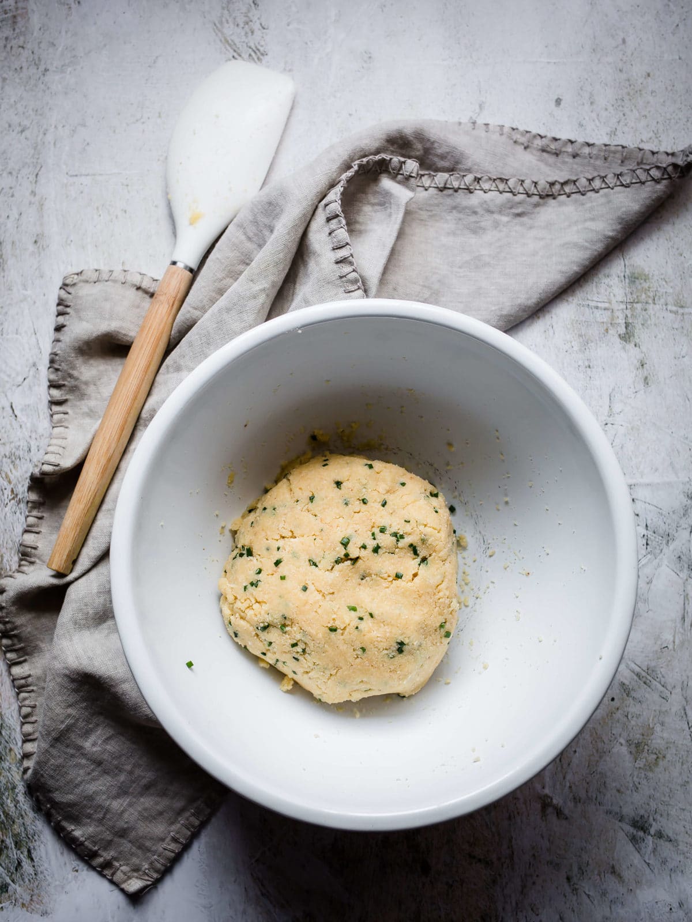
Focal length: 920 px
- Would you mind estimating how wide the wooden handle is in m?
= 0.017
- Please estimate the real-world length of the white spatula, taking its longest visible dimension. Give it in m.
= 0.305
- camera to the wooden handle distance pls
Give it in m.
= 0.494
